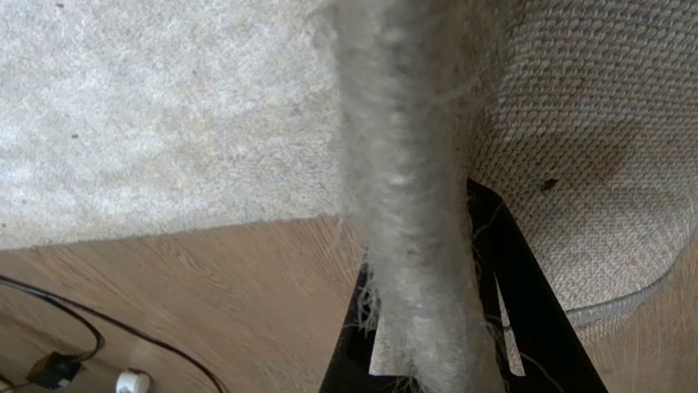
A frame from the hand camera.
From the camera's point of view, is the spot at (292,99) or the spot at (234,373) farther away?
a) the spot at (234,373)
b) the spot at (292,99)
a
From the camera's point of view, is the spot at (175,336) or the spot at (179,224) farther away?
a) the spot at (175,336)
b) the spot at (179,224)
a
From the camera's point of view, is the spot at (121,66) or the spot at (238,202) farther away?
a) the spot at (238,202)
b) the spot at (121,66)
a
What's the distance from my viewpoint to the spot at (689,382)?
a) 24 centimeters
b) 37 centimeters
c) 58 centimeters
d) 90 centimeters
c
